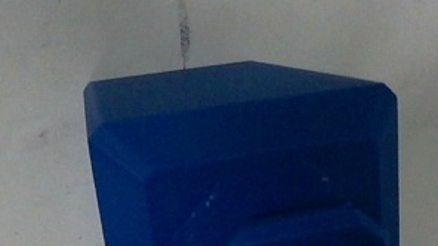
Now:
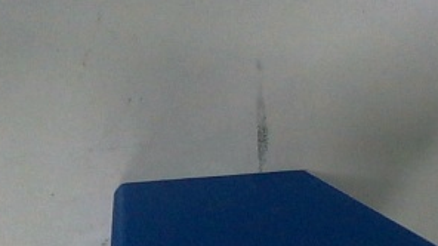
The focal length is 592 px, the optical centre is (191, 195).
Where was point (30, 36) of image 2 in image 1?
out of view
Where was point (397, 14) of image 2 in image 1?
out of view
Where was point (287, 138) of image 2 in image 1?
[208, 37]
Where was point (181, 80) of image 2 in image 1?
out of view
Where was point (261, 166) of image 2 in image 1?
[184, 64]
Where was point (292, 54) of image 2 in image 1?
out of view
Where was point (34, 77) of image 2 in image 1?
out of view
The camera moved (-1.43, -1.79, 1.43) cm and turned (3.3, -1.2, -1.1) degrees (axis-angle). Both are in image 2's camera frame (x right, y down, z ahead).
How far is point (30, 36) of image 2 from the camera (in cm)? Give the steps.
Same point in image 1: out of view, so can't triangulate
Depth by eye ≈ 12.3 cm
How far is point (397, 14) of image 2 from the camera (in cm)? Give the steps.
Same point in image 1: out of view, so can't triangulate
Depth by eye ≈ 13.6 cm
